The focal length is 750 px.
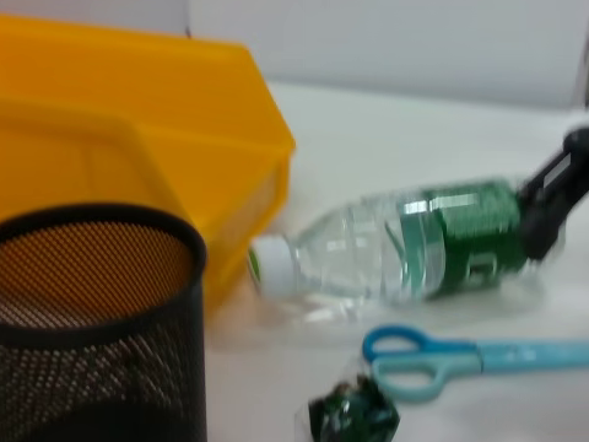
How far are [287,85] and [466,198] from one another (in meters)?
0.44

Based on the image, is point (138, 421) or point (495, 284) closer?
point (138, 421)

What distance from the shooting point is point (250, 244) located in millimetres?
412

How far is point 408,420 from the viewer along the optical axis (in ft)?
1.13

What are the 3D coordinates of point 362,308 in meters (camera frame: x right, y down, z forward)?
(0.039, 0.051, 0.430)

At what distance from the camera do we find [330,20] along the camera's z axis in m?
0.78

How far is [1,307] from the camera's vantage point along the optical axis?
267 millimetres

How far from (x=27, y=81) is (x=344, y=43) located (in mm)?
381

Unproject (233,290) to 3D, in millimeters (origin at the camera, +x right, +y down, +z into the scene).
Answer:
(-36, 41, 439)

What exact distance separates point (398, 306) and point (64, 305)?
0.20 m

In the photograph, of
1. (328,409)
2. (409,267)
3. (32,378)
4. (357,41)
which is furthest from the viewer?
(357,41)

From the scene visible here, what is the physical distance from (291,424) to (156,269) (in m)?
0.10

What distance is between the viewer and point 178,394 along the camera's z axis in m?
0.26

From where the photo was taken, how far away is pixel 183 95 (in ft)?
1.56

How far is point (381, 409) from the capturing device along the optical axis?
12.03 inches

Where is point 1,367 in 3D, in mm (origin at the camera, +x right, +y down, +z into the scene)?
(-91, 46, 238)

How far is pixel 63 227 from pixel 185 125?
0.21 meters

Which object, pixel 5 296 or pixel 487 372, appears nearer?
pixel 5 296

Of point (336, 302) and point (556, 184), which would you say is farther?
point (336, 302)

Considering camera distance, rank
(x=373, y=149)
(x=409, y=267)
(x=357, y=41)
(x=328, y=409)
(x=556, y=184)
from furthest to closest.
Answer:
(x=357, y=41) → (x=373, y=149) → (x=409, y=267) → (x=556, y=184) → (x=328, y=409)

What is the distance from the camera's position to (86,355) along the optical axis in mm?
236

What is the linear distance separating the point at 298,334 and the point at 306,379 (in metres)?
0.04

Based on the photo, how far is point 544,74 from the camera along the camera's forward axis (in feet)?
2.48
